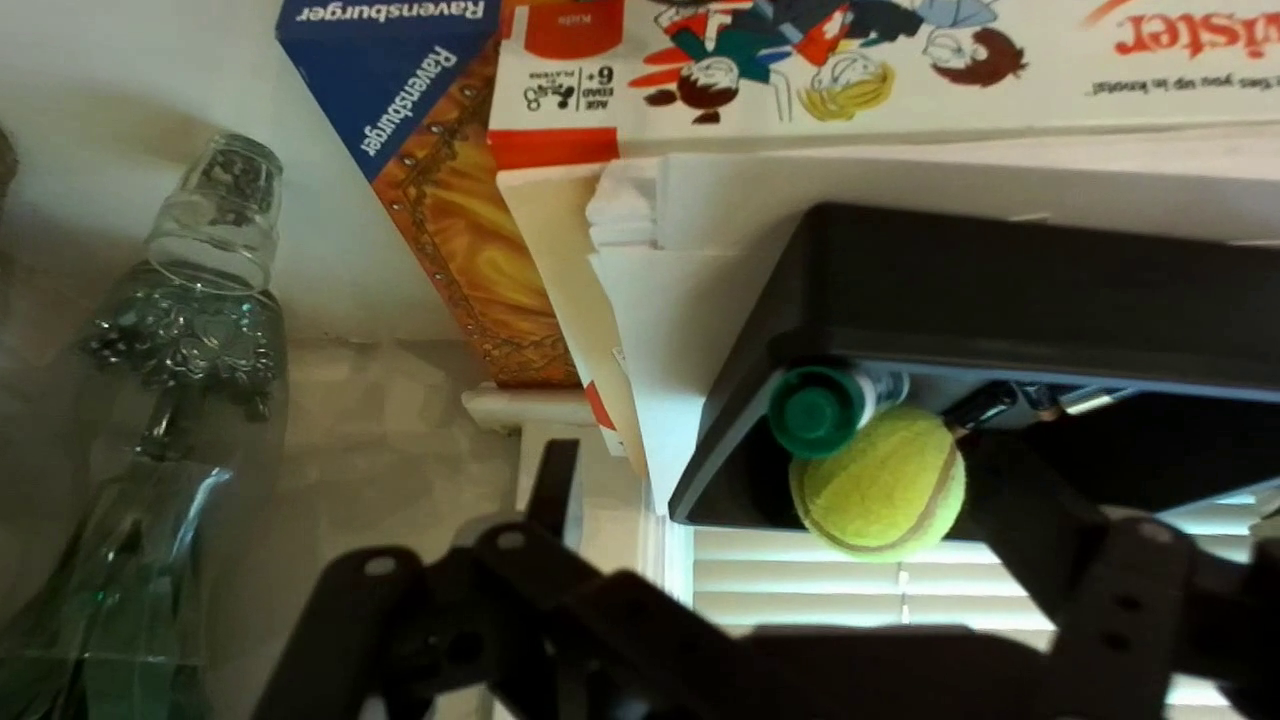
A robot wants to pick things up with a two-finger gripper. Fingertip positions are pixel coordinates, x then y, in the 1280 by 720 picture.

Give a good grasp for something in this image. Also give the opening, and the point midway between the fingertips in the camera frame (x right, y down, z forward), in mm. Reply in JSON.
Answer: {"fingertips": [[135, 183], [306, 241]], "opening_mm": 71, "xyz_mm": [-194, -70, 341]}

